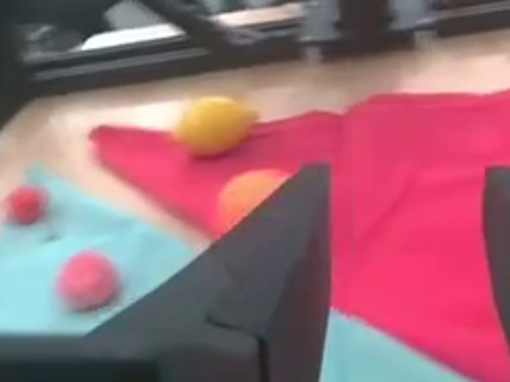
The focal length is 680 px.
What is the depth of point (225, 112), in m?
0.50
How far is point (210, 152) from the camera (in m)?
0.49
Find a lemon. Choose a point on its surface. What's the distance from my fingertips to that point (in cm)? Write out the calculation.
Where the fingertips would meet: at (413, 208), depth ≈ 10.9 cm
Lemon: at (217, 118), depth ≈ 49.2 cm
Ahead = object depth - fingertip depth = 49.2 - 10.9 = 38.3 cm
Right of the fingertips ≈ -10.5 cm
Down from the fingertips ≈ 0.1 cm
Distance = sqrt(ahead^2 + right^2 + down^2) = sqrt(38.3^2 + (-10.5)^2 + 0.1^2) = 39.7 cm
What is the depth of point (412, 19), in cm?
64.9
